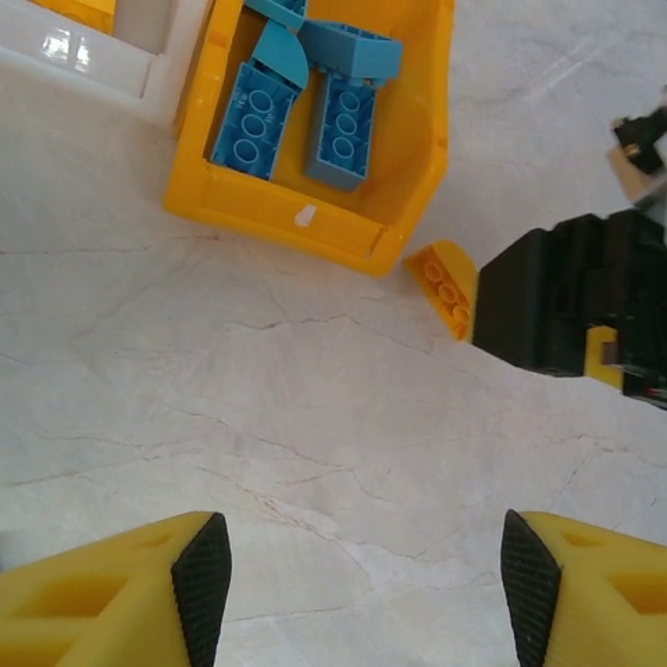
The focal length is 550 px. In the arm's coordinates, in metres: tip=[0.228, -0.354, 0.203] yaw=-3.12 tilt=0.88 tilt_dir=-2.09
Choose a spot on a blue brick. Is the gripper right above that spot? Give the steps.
Blue brick: pixel (250, 135)
Spot straight below the gripper: (147, 508)
Offset right in the image ≈ 0.026 m
Offset up in the image ≈ 0.181 m
Image right, in the arm's axes = (cos(yaw), sin(yaw)) = (cos(-3.12), sin(-3.12)) = (-1.000, -0.022)
Image up, in the arm's axes = (-sin(yaw), cos(yaw)) = (0.022, -1.000)
Move = offset right × image right + offset up × image up = 0.026 × (-1.000, -0.022) + 0.181 × (0.022, -1.000) = (-0.022, -0.182) m
Target = tip + move = (0.228, -0.354) + (-0.022, -0.182) = (0.206, -0.536) m
Length of the move = √((-0.022)² + (-0.182)²) = 0.183 m
Lined up (within 0.02 m)? 0.183 ≥ 0.02, so no
